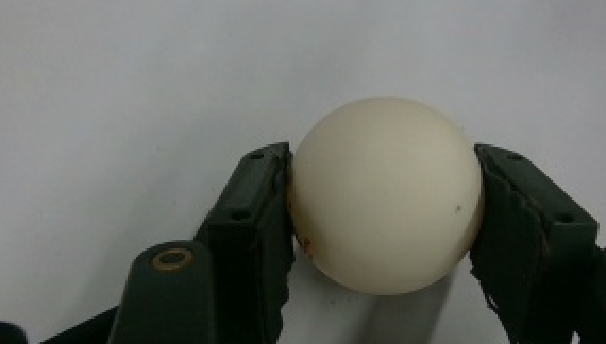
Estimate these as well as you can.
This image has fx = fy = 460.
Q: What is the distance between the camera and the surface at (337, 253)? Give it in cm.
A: about 7.3cm
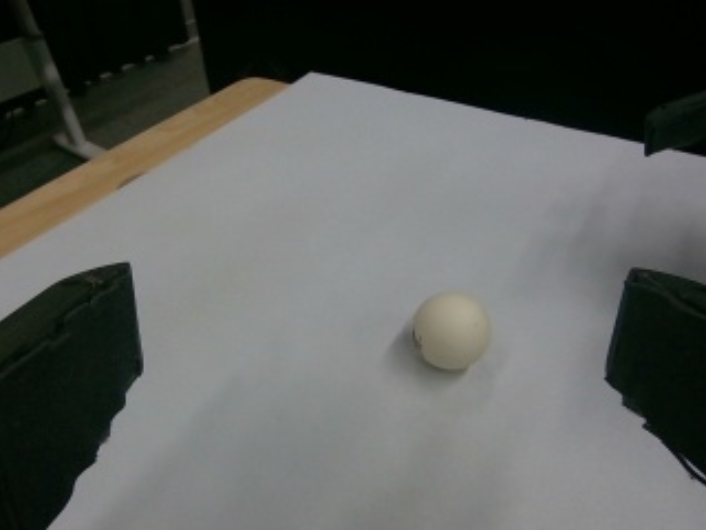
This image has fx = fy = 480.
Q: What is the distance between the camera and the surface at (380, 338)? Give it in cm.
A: about 27.4cm
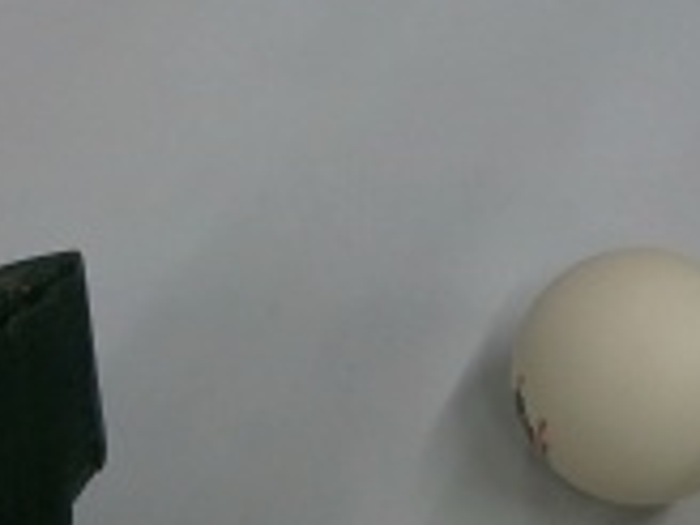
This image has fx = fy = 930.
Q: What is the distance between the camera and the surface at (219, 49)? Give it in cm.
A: about 21.6cm
